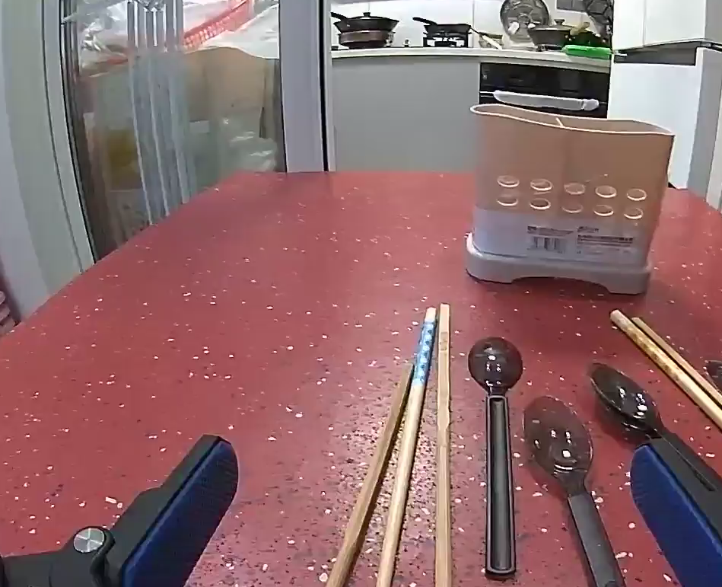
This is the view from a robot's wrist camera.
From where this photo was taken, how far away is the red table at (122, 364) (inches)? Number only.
11.7
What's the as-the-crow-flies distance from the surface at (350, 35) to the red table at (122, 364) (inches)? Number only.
87.5
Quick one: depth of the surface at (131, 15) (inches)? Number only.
29.0
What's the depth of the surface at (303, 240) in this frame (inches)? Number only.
18.3
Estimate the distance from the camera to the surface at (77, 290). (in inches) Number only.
16.1
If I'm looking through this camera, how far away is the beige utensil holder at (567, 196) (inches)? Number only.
12.3
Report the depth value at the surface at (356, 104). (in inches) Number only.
81.6
